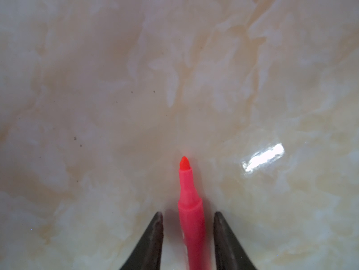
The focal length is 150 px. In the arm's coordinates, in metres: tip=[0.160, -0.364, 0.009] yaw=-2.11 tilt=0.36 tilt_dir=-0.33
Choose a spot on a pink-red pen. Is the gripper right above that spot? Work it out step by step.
Pink-red pen: at (186, 187)
Where the gripper would land: (187, 219)
Offset right in the image ≈ 0.000 m
Offset up in the image ≈ 0.022 m
Image right, in the arm's axes = (cos(yaw), sin(yaw)) = (cos(-2.11), sin(-2.11)) = (-0.513, -0.858)
Image up, in the arm's axes = (-sin(yaw), cos(yaw)) = (0.858, -0.513)
Move = offset right * image right + offset up * image up = 0.000 * (-0.513, -0.858) + 0.022 * (0.858, -0.513) = (0.019, -0.011) m
New position = tip + move = (0.160, -0.364) + (0.019, -0.011) = (0.179, -0.375) m
Length of the move = sqrt(0.019^2 + (-0.011)^2) = 0.022 m
Lined up (within 0.02 m)? 0.022 >= 0.02, so no
